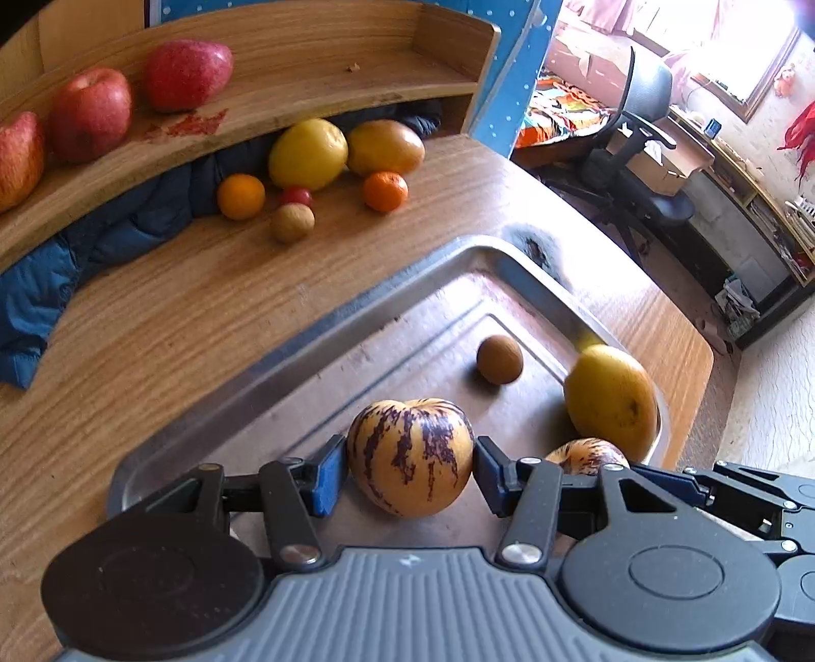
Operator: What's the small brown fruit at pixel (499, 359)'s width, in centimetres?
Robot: Roughly 2.7 centimetres.
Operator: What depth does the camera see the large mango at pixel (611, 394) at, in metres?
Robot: Depth: 0.178 metres.
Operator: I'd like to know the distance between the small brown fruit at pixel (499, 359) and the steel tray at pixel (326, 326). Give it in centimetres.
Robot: That's roughly 9.7 centimetres.
